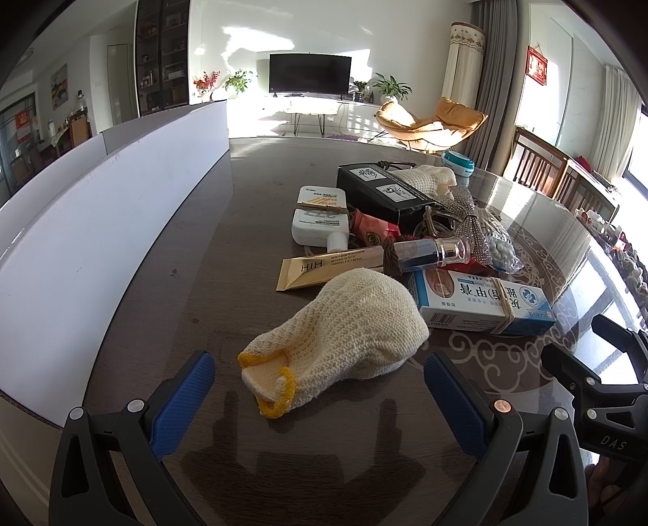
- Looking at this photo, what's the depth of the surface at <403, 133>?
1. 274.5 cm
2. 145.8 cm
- 2.
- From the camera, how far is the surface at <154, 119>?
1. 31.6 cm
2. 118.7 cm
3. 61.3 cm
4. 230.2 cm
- 1.
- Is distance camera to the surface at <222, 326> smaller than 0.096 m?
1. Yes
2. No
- 2.
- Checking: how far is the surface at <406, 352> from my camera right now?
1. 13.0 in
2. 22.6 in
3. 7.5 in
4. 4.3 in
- 4.
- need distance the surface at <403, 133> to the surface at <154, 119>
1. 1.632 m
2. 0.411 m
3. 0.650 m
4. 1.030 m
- 1.
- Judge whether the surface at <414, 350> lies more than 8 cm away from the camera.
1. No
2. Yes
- 2.
